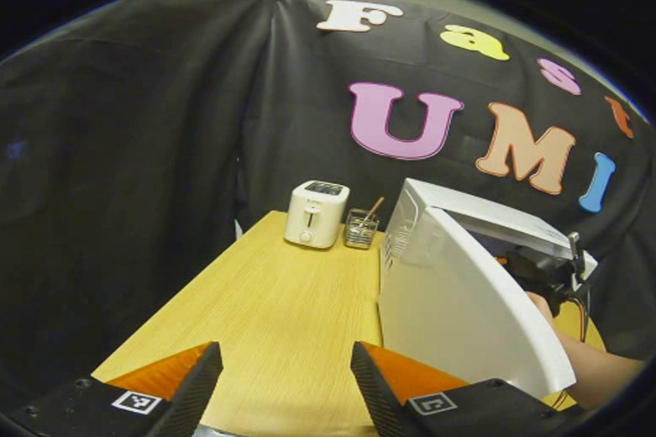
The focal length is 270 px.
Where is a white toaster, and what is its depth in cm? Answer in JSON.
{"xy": [317, 200], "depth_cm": 56.4}
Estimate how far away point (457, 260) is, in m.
0.237
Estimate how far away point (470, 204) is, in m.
0.406
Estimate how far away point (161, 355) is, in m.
0.295
